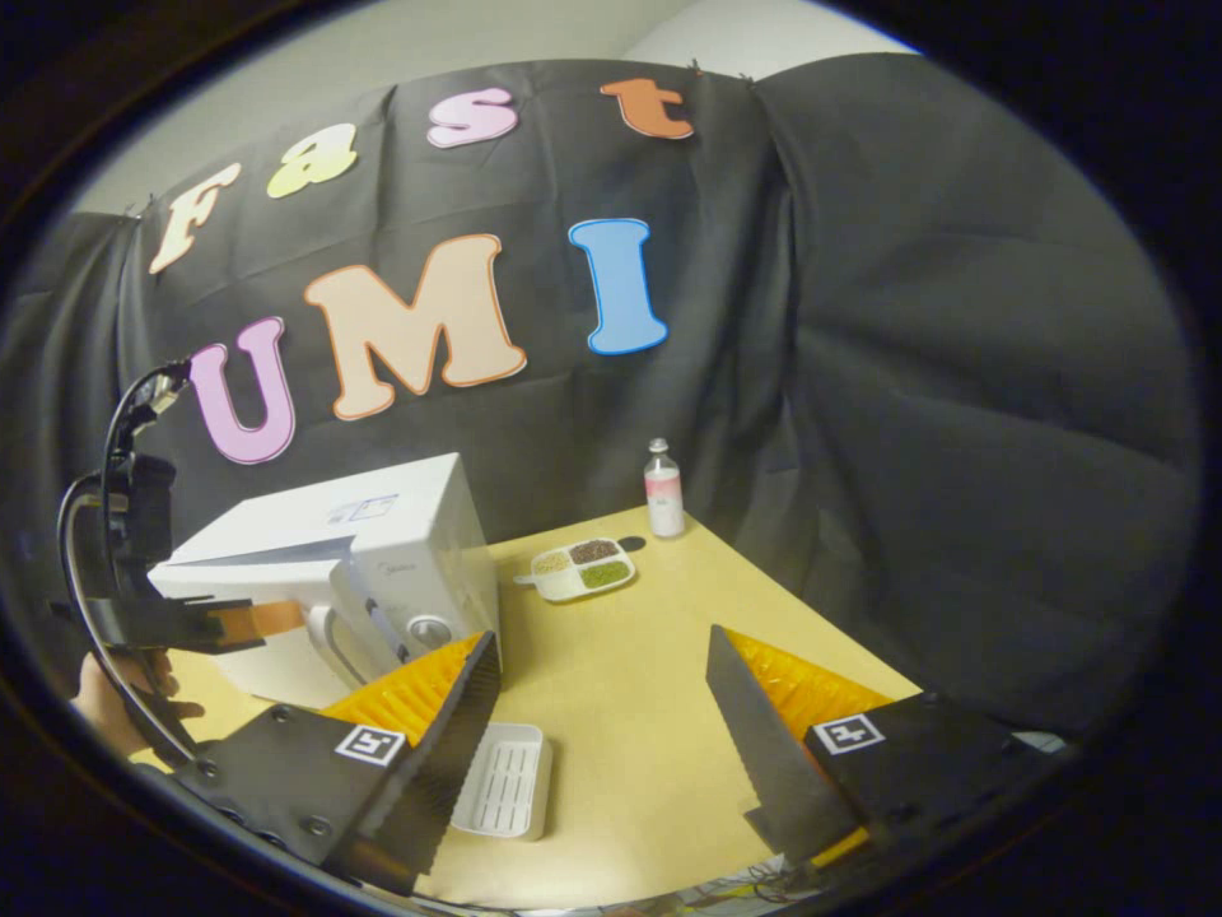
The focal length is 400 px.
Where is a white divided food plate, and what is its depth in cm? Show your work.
Position in the image: (586, 568)
Edge pixels: (523, 584), (628, 556)
Apparent size = sqrt((628 - 523)^2 + (584 - 556)^2) = 109 px
True size ≈ 17.8 cm
Distance = focal length * true size / apparent size = 400 * 17.8 / 109 = 65.3 cm
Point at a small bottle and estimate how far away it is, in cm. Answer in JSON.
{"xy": [665, 498], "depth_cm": 66.9}
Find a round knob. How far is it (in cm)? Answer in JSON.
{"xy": [427, 628], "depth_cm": 34.4}
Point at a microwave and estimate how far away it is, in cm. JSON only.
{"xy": [359, 545], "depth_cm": 31.8}
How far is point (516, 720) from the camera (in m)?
0.363
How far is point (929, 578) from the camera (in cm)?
59.9
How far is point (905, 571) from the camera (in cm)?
65.6
